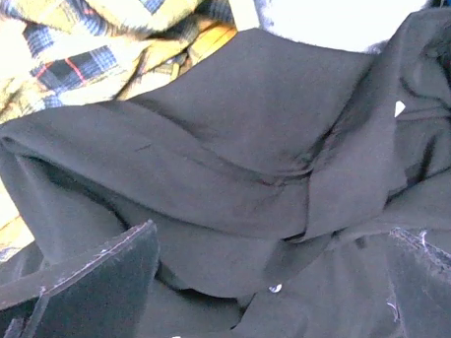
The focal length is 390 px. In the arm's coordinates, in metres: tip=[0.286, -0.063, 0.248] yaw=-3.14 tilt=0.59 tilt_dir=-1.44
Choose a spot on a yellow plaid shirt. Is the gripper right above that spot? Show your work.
Yellow plaid shirt: pixel (77, 23)
Spot straight below the gripper: (280, 187)
Offset right in the picture ≈ -0.158 m
Offset up in the picture ≈ 0.091 m
Picture right, in the arm's axes = (cos(yaw), sin(yaw)) = (cos(-3.14), sin(-3.14)) = (-1.000, -0.002)
Picture up, in the arm's axes = (-sin(yaw), cos(yaw)) = (0.002, -1.000)
Move = offset right × picture right + offset up × picture up = -0.158 × (-1.000, -0.002) + 0.091 × (0.002, -1.000) = (0.158, -0.091) m
Goal = tip + move = (0.286, -0.063) + (0.158, -0.091) = (0.444, -0.154) m
Distance to move = √(0.158² + (-0.091)²) = 0.182 m
Lined up (within 0.02 m)? 0.182 ≥ 0.02, so no
